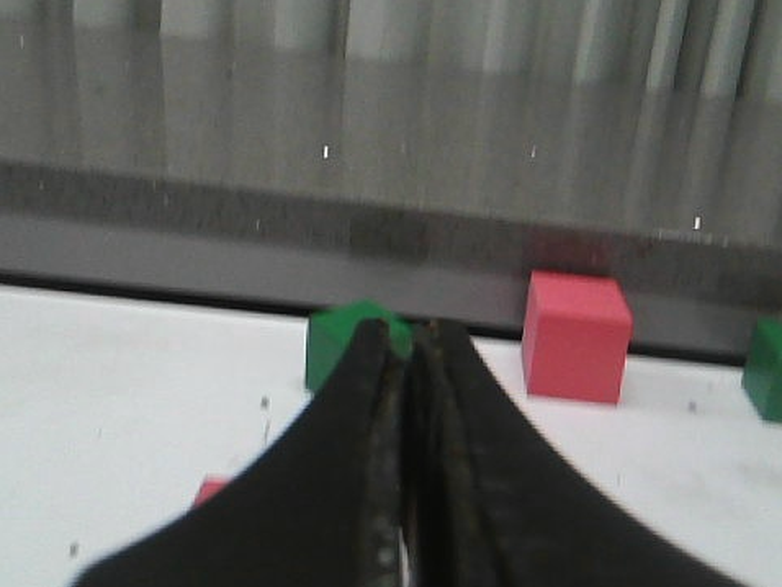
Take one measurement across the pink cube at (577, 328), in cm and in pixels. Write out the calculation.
Physical size: about 8.3 cm
Edge pixels: (570, 397), (583, 277)
Apparent size = sqrt((583 - 570)^2 + (397 - 277)^2) = 121 px
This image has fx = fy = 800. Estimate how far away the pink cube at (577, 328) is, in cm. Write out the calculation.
Distance from the camera = focal length * physical size / apparent size = 800 * 8.3 / 121 = 54.9 cm
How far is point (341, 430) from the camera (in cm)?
8.7
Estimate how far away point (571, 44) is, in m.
1.18
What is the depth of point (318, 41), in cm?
121.0
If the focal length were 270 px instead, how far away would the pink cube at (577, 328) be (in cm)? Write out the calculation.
Distance from the camera = focal length * physical size / apparent size = 270 * 8.3 / 121 = 18.5 cm
